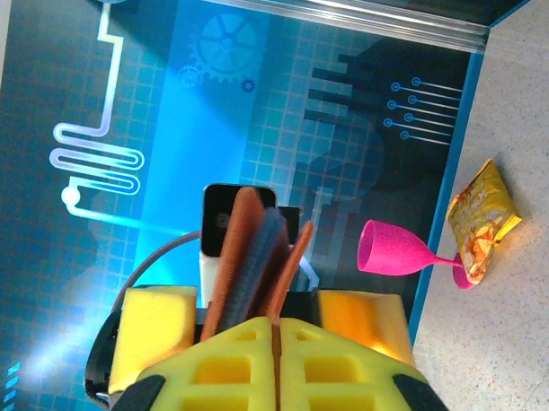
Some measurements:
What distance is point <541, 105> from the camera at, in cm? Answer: 46.5 centimeters.
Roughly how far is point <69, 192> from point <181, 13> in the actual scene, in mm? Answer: 443 millimeters.
